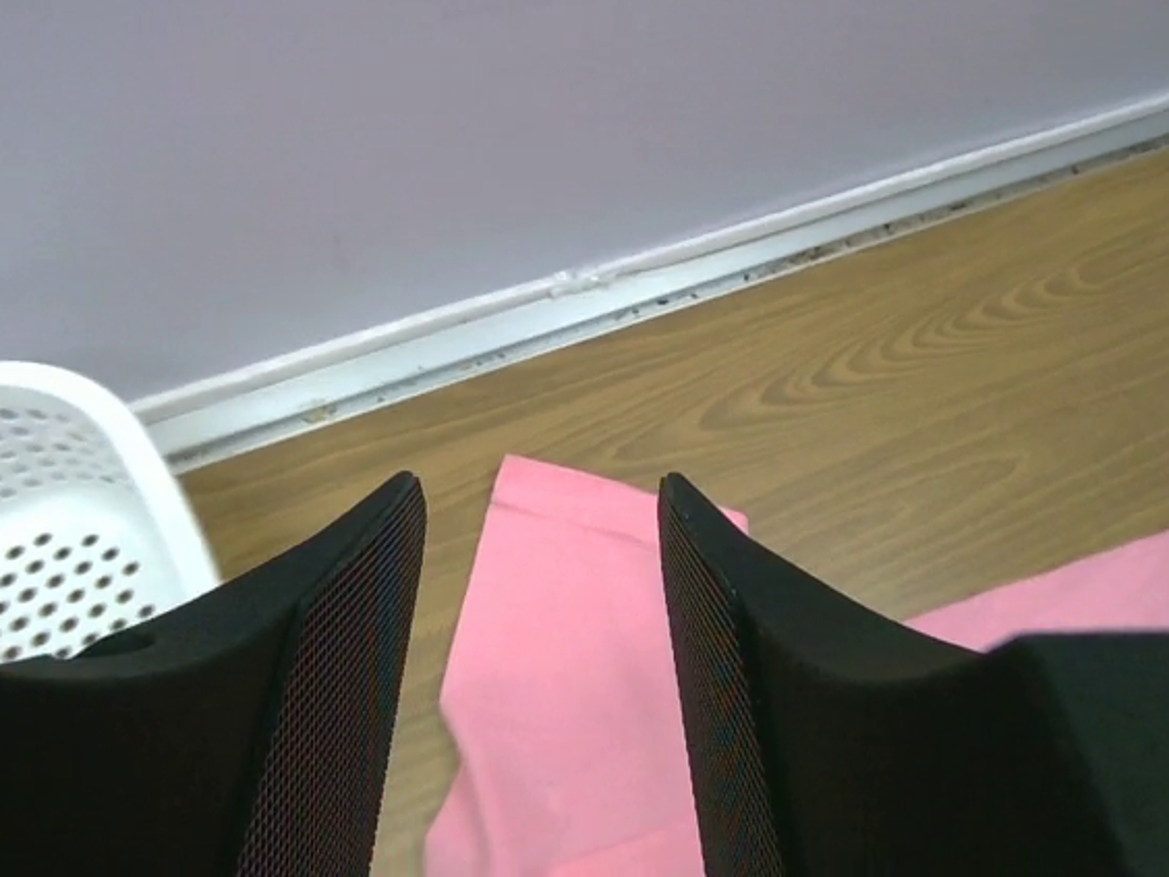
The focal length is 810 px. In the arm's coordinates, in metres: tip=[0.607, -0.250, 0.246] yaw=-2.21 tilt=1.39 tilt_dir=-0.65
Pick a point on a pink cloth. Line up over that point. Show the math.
Pink cloth: pixel (558, 691)
Where the gripper would land: (537, 681)
Offset right in the image: about 0.009 m
Offset up in the image: about -0.003 m
Image right, in the arm's axes = (cos(yaw), sin(yaw)) = (cos(-2.21), sin(-2.21)) = (-0.597, -0.803)
Image up, in the arm's axes = (-sin(yaw), cos(yaw)) = (0.803, -0.597)
Move = offset right * image right + offset up * image up = 0.009 * (-0.597, -0.803) + (-0.003) * (0.803, -0.597) = (-0.008, -0.005) m
New position = tip + move = (0.607, -0.250) + (-0.008, -0.005) = (0.599, -0.255) m
Length of the move = sqrt((-0.008)^2 + (-0.005)^2) = 0.009 m
Lined up to begin with (within 0.02 m)? 0.009 < 0.02, so yes
